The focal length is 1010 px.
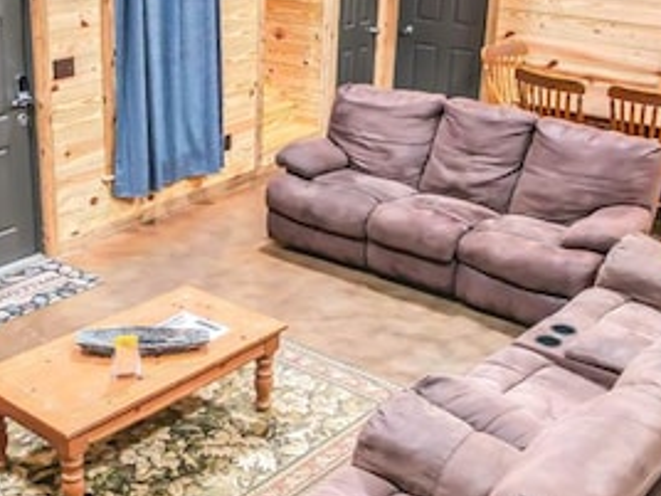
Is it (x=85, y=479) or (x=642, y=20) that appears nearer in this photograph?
(x=85, y=479)

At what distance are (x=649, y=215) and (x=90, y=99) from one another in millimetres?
3019

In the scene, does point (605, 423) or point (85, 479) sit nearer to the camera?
point (605, 423)

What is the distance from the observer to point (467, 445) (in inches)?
119

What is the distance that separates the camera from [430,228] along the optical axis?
17.3 ft

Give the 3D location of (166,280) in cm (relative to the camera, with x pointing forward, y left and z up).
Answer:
(548, 90, -18)

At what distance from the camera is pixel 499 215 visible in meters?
5.47

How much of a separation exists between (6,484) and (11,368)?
432 mm

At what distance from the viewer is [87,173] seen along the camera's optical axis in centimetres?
574

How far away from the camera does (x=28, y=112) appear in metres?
5.31

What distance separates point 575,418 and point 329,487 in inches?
31.4

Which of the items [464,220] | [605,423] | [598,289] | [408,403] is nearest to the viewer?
[605,423]

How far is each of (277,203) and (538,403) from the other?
256cm

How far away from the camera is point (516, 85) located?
282 inches

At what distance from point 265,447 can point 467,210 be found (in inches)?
80.5

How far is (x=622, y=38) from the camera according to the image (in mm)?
6980

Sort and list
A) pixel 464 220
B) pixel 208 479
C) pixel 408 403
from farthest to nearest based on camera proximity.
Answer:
1. pixel 464 220
2. pixel 208 479
3. pixel 408 403

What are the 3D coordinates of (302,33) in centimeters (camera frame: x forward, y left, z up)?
(761, 22, 161)

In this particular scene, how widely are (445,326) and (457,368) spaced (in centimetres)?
43

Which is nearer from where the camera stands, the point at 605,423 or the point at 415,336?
the point at 605,423

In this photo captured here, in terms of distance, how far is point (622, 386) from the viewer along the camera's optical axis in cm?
298

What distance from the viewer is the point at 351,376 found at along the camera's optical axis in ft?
15.0

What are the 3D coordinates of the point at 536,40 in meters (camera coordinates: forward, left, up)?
(7.36, -1.44, 1.47)
